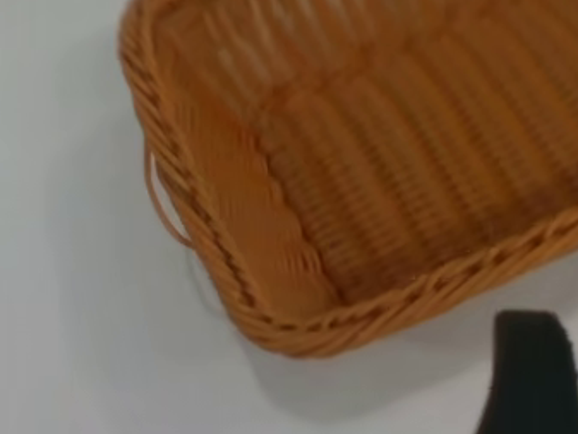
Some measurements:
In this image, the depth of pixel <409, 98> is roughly 50 centimetres.
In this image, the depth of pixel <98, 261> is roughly 50 centimetres.
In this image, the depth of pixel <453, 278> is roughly 36 centimetres.
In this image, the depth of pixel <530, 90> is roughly 49 centimetres.
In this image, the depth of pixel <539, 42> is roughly 50 centimetres.
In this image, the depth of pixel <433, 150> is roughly 49 centimetres.
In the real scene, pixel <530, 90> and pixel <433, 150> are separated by 6 centimetres, point to point.
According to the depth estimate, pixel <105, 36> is 56 centimetres from the camera.
